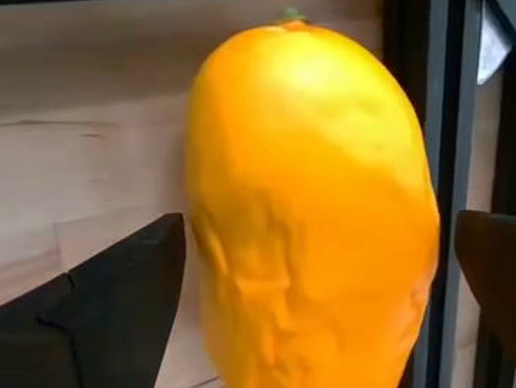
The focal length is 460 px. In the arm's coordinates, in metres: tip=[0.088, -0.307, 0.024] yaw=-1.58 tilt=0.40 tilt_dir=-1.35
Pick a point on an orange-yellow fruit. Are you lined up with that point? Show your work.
Orange-yellow fruit: at (306, 208)
Where the gripper would land: (325, 227)
Gap right in the image ≈ -0.010 m
Gap up in the image ≈ 0.011 m
Image right, in the arm's axes = (cos(yaw), sin(yaw)) = (cos(-1.58), sin(-1.58)) = (-0.009, -1.000)
Image up, in the arm's axes = (-sin(yaw), cos(yaw)) = (1.000, -0.009)
Move = gap right × image right + gap up × image up = -0.010 × (-0.009, -1.000) + 0.011 × (1.000, -0.009) = (0.011, 0.010) m
Target = tip + move = (0.088, -0.307) + (0.011, 0.010) = (0.099, -0.297) m
Length of the move = √(0.011² + 0.010²) = 0.015 m
Lined up (within 0.02 m)? 0.015 < 0.02, so yes
